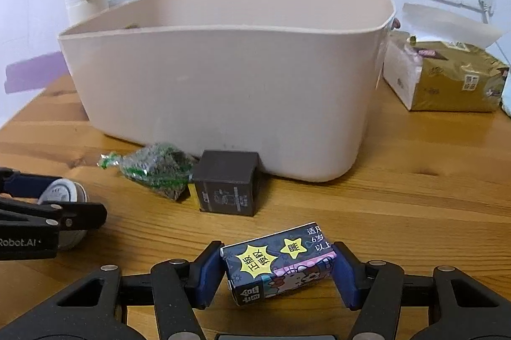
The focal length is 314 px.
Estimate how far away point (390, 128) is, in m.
0.29
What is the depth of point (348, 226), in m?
0.20
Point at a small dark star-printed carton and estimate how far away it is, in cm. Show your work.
Pixel: (279, 266)
Endpoints: (227, 278), (333, 249)
Size in the image = sqrt((333 - 227)^2 + (278 - 249)^2) = 110 px
Physical size: about 4.6 cm
Depth = focal length * physical size / size in the image = 314 * 4.6 / 110 = 13.1 cm
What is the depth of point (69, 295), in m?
0.07
